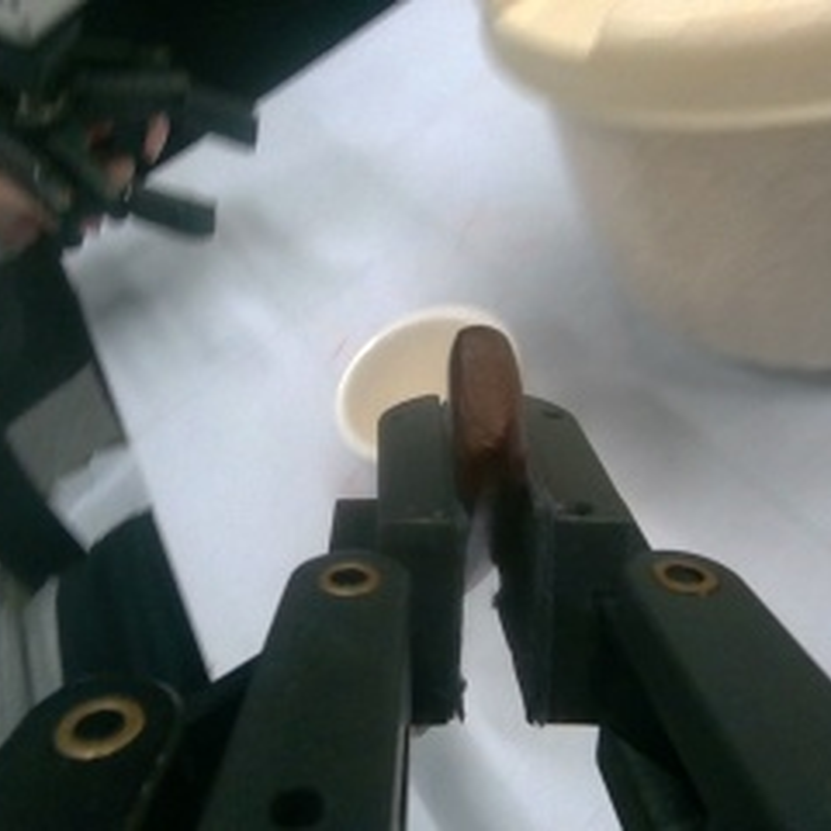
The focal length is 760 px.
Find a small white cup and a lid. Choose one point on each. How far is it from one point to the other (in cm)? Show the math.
Small white cup: at (396, 372), depth ~ 27.2 cm
Lid: at (683, 64), depth ~ 16.8 cm
Gap in the image plane ~ 9.1 cm
Depth gap = 27.2 - 16.8 = 10.4 cm
Straight-line distance = sqrt(gap in the image plane**2 + depth gap**2) = sqrt(9.1**2 + 10.4**2) = 13.8 cm
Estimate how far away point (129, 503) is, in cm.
119.0
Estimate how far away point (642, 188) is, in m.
0.219
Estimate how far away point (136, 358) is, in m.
0.439
